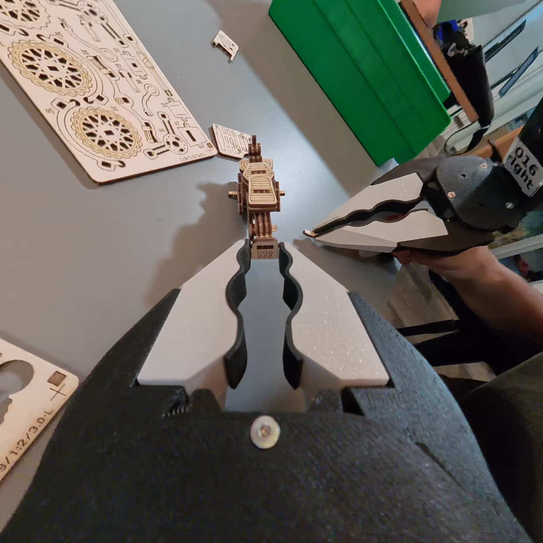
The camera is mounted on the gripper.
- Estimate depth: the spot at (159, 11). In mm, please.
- about 198 mm
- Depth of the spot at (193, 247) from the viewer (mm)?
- about 150 mm
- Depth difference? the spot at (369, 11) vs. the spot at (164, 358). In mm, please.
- about 205 mm
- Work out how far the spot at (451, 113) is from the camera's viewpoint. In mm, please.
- about 2347 mm
